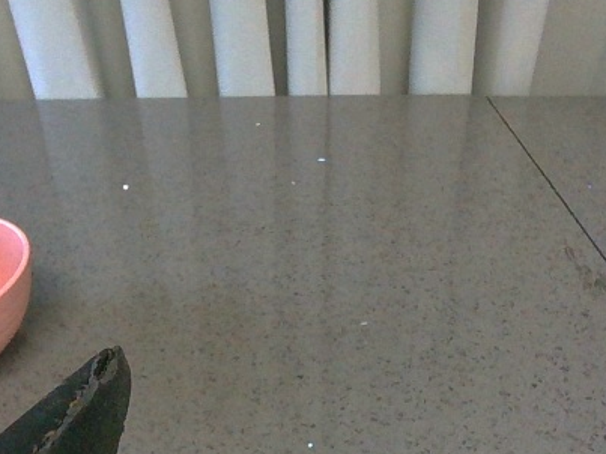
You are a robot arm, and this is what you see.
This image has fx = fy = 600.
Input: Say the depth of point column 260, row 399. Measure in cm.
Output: 30.5 centimeters
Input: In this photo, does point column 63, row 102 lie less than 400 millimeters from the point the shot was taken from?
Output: no
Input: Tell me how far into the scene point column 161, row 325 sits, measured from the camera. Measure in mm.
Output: 357 millimeters
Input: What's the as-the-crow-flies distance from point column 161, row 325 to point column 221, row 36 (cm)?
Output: 43.9 centimeters
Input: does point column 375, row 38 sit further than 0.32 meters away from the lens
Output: yes
